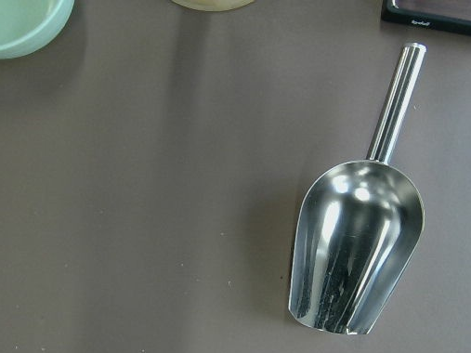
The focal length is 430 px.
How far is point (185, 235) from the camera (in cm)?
37.1
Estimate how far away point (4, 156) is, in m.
0.37
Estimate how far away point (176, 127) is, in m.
0.37
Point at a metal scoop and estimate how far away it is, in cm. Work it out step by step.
Position in the image: (359, 223)
Edge pixels: (331, 170), (423, 211)
Apparent size = √((423 − 331)² + (211 − 170)²) = 101 px
Physical size ≈ 7.8 cm
Distance = focal length × physical size ÷ apparent size = 430 × 7.8 ÷ 101 = 33.2 cm
